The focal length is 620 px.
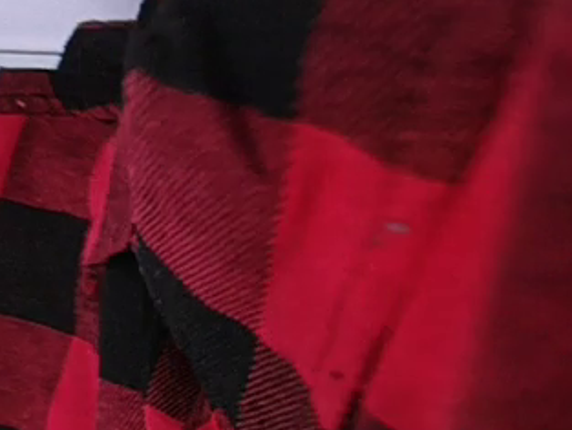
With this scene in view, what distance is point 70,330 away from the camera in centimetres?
17.1

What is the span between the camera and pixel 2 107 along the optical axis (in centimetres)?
19.2

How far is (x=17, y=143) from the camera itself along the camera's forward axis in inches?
7.23

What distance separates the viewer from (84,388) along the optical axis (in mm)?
159

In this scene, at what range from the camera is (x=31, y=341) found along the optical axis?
174mm

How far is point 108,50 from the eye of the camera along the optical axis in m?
0.180
